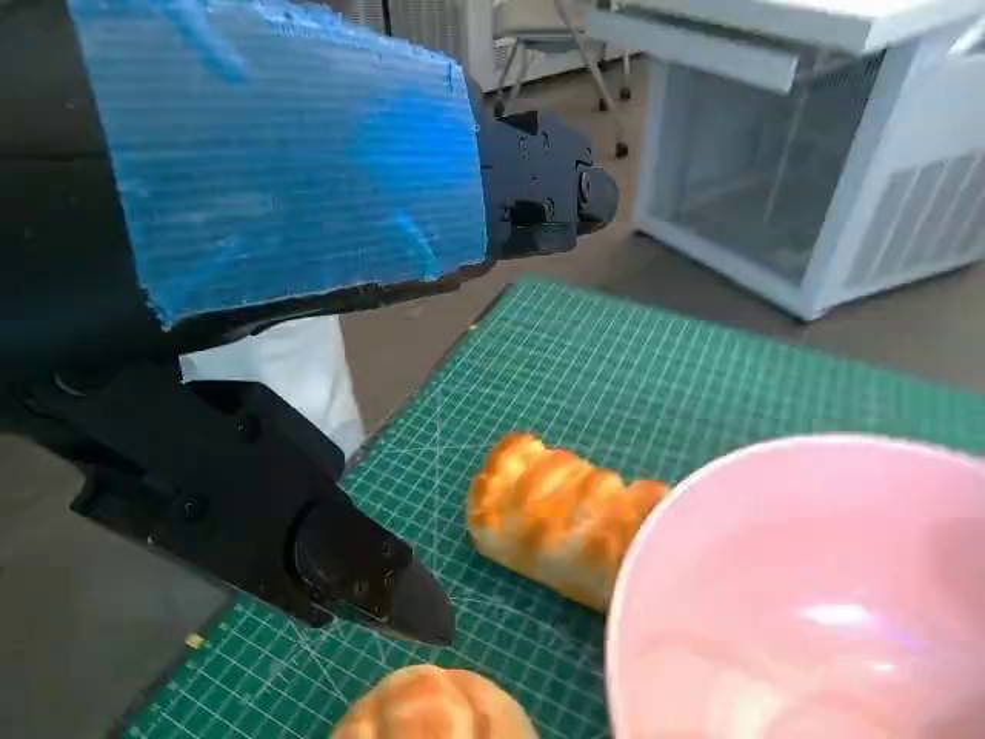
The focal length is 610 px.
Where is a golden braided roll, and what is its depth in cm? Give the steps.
Position in the image: (551, 516)
Edges: (526, 575), (582, 460)
Size in pixels = sqrt((582 - 526)^2 + (575 - 460)^2) = 128 px
Physical size ≈ 6.0 cm
Distance from the camera = focal length * physical size / size in pixels = 610 * 6.0 / 128 = 28.6 cm
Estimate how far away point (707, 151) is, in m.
1.674
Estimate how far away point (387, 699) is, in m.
0.207
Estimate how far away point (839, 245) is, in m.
1.378
